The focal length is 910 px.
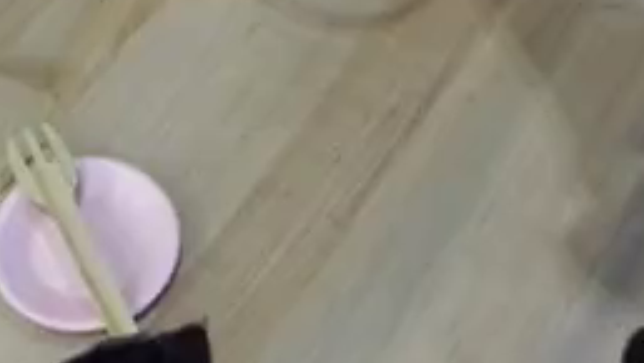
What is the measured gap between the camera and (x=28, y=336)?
35.8 centimetres

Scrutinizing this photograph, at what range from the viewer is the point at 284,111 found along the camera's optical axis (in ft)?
1.381

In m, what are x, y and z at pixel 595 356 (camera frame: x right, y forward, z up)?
(0.109, 0.376, -0.071)

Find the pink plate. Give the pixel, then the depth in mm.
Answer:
(129, 251), 374 mm

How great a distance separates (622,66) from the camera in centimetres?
44.7

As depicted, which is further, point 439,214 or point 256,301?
point 439,214

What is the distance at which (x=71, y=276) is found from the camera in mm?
367

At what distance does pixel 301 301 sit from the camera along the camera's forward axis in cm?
37.6

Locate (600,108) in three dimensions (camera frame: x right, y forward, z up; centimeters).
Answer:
(12.3, 43.4, 3.1)

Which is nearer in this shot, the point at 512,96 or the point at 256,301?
the point at 256,301

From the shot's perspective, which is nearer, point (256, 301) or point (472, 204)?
point (256, 301)

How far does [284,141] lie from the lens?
0.413 meters

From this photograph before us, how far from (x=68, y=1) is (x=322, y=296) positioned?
193 millimetres

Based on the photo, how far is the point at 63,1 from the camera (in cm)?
44.1

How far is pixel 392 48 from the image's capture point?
44.2 centimetres

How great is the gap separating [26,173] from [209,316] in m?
0.099

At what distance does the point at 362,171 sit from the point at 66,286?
5.43 inches
